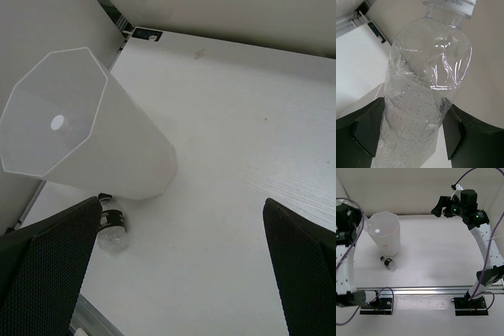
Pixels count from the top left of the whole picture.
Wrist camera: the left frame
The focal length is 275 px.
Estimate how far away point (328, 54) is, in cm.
56.6
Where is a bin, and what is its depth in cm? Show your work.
Location: (108, 161)
Opposite edges: (78, 188), (104, 68)
Size in pixels = √((104 - 78)² + (188 - 68)²) = 123 px
Real size ≈ 18.7 cm
Depth = focal length × real size / size in pixels = 275 × 18.7 / 123 = 41.8 cm
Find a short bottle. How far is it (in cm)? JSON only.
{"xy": [113, 229], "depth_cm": 58.1}
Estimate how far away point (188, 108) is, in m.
0.66
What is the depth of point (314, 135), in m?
0.53
